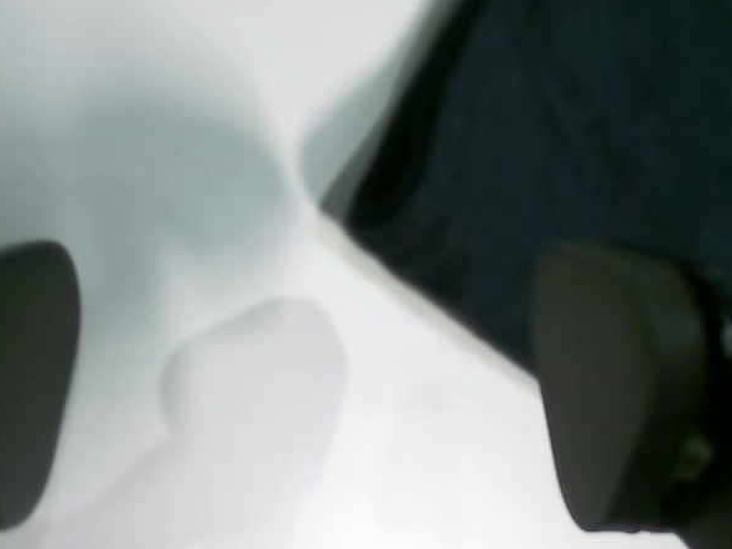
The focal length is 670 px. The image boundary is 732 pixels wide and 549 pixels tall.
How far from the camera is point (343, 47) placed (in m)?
0.179

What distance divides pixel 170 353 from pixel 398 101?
0.090 metres

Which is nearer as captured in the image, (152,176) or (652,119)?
(152,176)

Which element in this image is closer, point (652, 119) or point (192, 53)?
point (192, 53)

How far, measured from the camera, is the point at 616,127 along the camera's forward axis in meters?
0.221

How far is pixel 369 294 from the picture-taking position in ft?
0.560

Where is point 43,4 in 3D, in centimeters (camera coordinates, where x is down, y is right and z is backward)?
(-6.1, -7.3, -14.9)

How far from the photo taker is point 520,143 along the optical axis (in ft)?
0.658

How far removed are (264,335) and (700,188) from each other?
156 mm

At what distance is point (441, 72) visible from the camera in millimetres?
191

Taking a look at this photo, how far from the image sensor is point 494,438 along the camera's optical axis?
0.586 ft

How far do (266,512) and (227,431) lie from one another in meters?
0.020

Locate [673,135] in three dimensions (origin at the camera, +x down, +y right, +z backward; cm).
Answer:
(-4.6, 10.1, -23.1)

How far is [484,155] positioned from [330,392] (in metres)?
0.081

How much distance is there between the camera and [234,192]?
160 mm

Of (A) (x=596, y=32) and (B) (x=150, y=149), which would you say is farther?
(A) (x=596, y=32)

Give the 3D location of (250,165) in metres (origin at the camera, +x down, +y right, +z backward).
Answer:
(-0.026, -0.028, -0.163)

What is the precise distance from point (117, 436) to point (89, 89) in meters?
0.078

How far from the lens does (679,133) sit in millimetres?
233

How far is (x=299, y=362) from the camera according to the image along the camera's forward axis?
0.523 ft

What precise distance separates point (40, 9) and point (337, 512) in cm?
13.4
